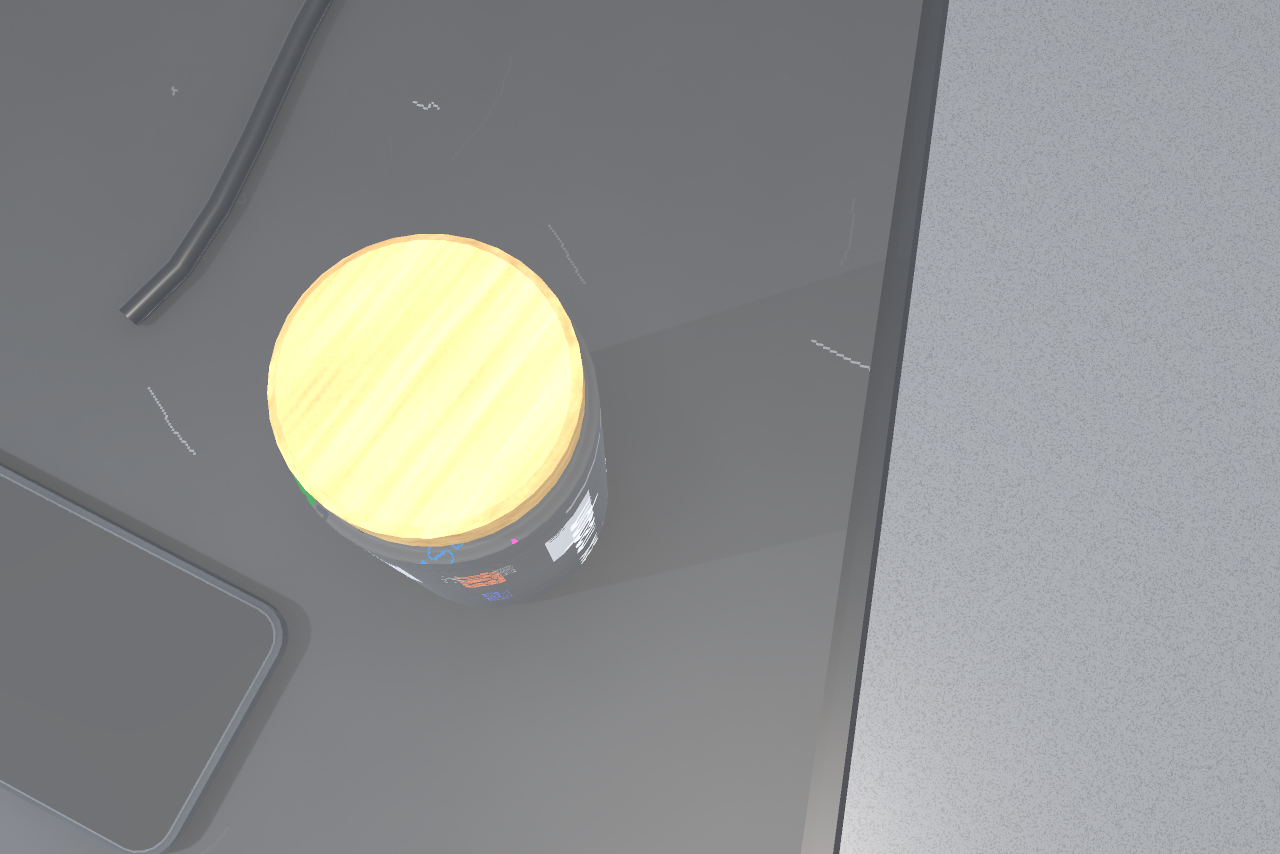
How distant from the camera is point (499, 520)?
0.227 m

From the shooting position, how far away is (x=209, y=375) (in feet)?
1.171

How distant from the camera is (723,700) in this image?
1.108 ft

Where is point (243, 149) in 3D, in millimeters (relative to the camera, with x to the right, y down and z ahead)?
(-115, -81, 365)

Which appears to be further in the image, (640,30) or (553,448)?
(640,30)

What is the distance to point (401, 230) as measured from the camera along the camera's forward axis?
367mm

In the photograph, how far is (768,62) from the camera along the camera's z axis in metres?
0.380

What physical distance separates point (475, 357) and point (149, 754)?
0.551 ft

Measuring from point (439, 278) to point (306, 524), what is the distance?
5.46 inches

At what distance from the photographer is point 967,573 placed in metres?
1.005

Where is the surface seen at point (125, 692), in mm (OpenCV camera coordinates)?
(-135, 70, 329)

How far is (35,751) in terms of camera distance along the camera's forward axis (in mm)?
325

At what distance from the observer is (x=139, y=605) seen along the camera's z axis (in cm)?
33.4

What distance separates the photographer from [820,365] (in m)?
0.359

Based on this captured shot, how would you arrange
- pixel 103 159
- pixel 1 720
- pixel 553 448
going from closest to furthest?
pixel 553 448, pixel 1 720, pixel 103 159

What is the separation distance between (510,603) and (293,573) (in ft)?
0.205

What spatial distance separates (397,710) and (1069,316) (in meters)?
0.851

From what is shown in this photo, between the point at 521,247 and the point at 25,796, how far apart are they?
197 mm

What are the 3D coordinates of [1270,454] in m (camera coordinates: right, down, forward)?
(0.516, 0.023, 1.028)

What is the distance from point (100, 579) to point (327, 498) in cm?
14.5

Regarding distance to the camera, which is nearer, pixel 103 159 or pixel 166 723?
pixel 166 723

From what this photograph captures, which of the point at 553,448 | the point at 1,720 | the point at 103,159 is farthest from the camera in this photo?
the point at 103,159

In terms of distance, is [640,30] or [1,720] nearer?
[1,720]
